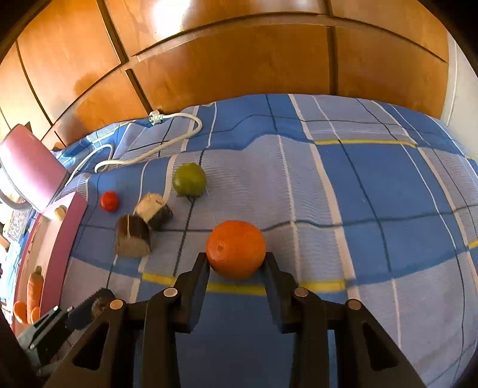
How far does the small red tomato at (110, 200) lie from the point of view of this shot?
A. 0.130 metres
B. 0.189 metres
B.
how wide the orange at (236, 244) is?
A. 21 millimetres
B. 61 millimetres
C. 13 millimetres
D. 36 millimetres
D.
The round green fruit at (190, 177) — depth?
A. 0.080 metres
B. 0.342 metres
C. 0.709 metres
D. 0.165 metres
D.
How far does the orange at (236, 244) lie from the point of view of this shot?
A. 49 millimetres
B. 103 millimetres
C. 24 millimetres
B.
